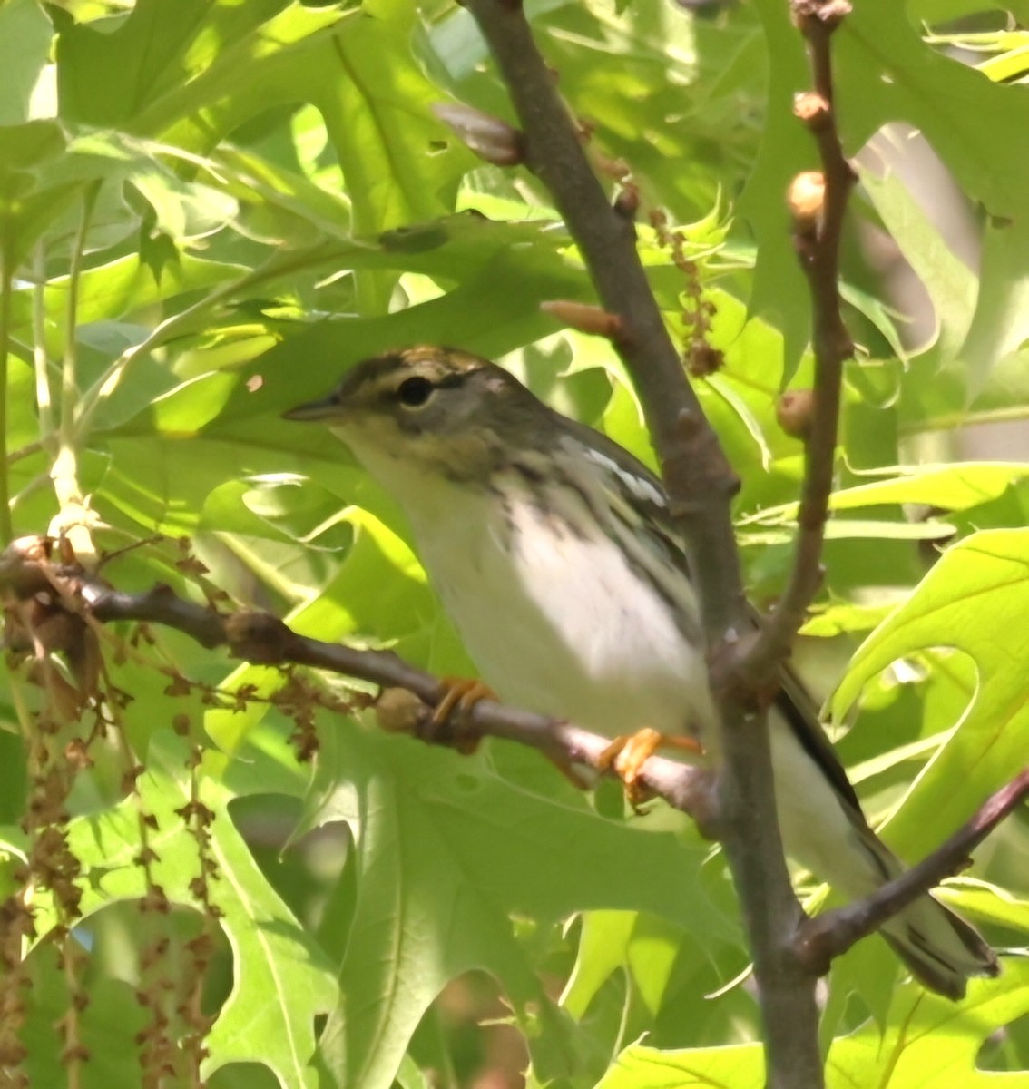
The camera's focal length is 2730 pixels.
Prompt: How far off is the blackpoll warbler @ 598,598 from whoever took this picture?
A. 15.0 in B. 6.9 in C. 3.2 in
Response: A

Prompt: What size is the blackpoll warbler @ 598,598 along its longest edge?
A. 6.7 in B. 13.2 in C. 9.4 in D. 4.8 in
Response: D

